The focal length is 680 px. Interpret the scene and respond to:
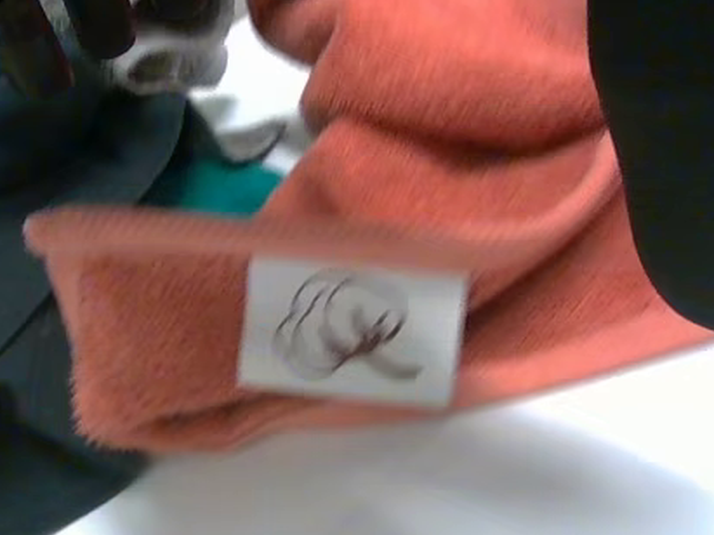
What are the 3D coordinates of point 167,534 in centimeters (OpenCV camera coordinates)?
(-5.0, 7.0, 17.7)

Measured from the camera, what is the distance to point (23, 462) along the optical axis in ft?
0.640

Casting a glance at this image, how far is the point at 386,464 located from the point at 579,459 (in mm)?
45

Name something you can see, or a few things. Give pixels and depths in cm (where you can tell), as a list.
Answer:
- teal cloth [226, 186]: 30.1 cm
- towel [443, 120]

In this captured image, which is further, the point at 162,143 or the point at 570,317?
the point at 162,143

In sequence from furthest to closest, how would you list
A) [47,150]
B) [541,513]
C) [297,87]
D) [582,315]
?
1. [297,87]
2. [47,150]
3. [582,315]
4. [541,513]

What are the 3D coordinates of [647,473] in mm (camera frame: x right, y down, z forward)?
(58, 41, 142)

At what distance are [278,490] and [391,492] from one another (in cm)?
3.1

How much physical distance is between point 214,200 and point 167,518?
0.147 m

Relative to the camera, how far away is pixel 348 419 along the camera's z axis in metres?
0.182

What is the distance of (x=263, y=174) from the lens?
1.037 ft

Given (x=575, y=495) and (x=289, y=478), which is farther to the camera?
(x=289, y=478)

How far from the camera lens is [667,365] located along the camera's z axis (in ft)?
0.525

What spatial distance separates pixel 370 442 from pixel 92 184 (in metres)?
0.140

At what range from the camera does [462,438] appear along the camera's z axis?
16.6cm

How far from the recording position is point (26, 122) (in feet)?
0.709

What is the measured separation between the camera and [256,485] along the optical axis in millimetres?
179

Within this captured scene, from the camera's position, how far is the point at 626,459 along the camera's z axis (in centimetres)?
14.6
